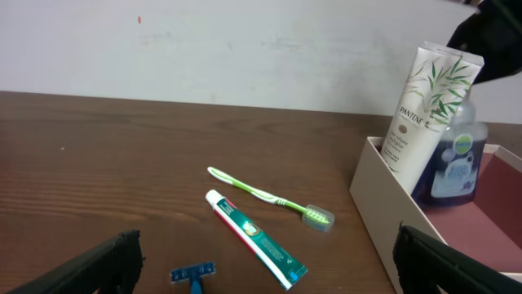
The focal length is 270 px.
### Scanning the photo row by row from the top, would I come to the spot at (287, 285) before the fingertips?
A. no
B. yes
A

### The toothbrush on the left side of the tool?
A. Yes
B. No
B

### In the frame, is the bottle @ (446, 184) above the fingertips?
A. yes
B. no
A

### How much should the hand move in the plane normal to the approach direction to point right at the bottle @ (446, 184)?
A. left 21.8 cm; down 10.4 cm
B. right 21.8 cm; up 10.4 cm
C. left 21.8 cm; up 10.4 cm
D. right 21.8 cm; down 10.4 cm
D

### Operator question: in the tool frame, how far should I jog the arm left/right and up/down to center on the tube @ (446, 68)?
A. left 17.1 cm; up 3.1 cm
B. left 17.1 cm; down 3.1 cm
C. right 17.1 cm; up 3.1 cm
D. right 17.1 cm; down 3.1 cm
C

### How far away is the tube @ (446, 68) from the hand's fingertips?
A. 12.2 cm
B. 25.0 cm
B

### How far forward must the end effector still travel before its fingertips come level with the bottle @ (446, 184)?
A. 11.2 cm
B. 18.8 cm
B

